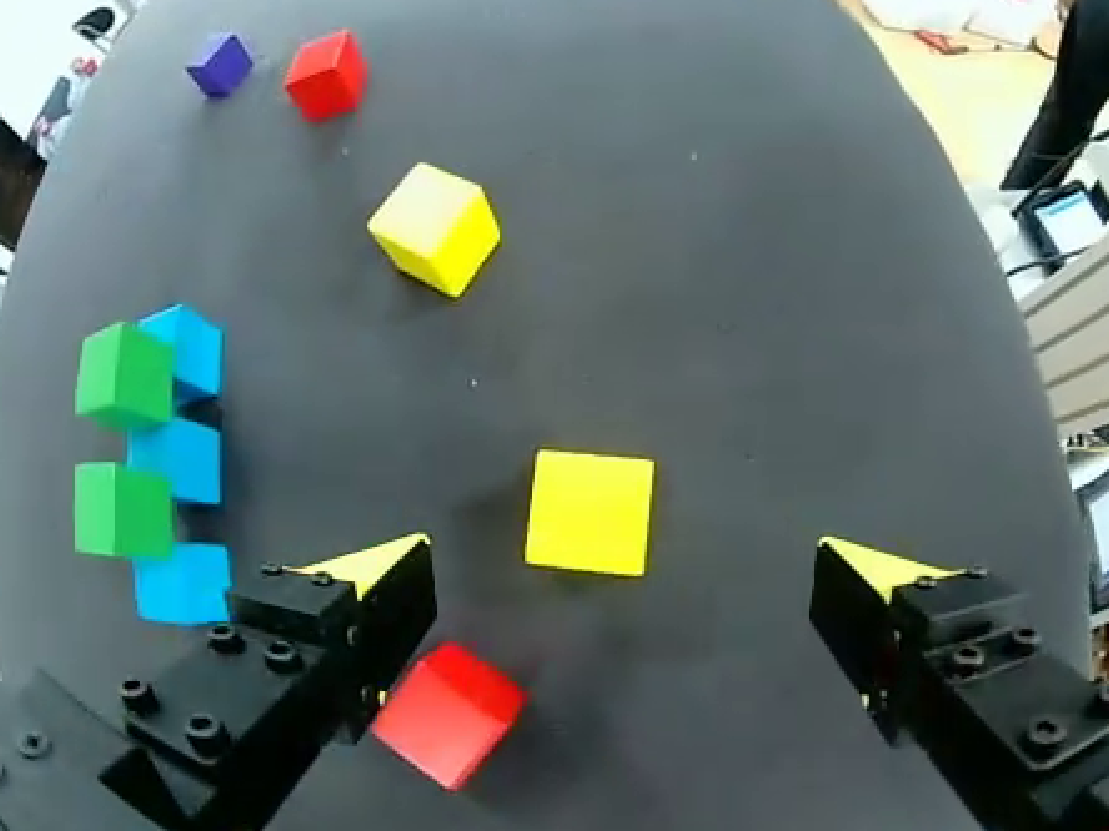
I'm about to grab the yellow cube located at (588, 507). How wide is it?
0.030 m
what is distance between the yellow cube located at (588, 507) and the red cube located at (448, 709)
0.070 m
